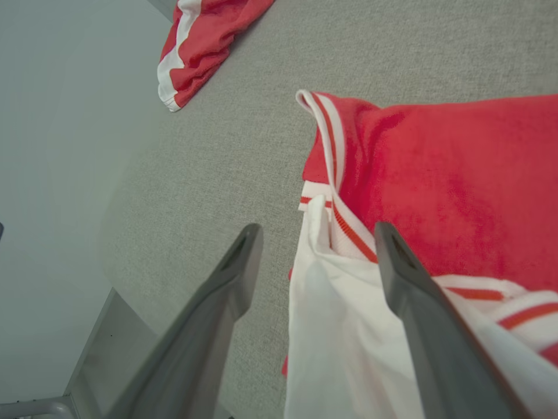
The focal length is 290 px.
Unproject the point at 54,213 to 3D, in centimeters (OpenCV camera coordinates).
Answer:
(-58.1, 1.0, 78.3)

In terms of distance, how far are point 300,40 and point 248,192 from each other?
14.9 cm

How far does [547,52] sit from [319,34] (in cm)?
17.0

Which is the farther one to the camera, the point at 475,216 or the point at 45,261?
the point at 45,261

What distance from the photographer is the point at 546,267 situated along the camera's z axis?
9.8 centimetres

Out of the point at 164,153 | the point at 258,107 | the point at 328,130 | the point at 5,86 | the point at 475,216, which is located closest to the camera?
the point at 475,216

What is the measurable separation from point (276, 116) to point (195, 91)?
16.8 cm

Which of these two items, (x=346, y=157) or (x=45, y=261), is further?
(x=45, y=261)

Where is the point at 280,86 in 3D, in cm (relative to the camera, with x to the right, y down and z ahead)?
(0.1, -10.8, 25.1)

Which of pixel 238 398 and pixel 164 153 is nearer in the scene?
pixel 238 398

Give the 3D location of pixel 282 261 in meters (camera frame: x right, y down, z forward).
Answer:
(0.002, 0.034, 0.185)

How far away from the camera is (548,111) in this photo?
10.9 cm

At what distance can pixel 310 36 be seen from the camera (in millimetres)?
250

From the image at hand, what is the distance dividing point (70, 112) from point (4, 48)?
16.6 centimetres

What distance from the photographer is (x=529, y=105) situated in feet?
0.378

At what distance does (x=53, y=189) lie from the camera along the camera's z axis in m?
0.763

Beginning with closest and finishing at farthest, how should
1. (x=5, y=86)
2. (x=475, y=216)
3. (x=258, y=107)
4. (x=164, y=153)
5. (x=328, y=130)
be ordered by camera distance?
(x=475, y=216)
(x=328, y=130)
(x=258, y=107)
(x=164, y=153)
(x=5, y=86)

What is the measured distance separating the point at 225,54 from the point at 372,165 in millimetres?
264

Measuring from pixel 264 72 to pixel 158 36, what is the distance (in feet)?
2.146

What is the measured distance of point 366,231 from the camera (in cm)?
13.6

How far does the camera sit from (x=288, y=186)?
20.3cm

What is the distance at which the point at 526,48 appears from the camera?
0.421 feet

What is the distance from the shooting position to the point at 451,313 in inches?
2.62
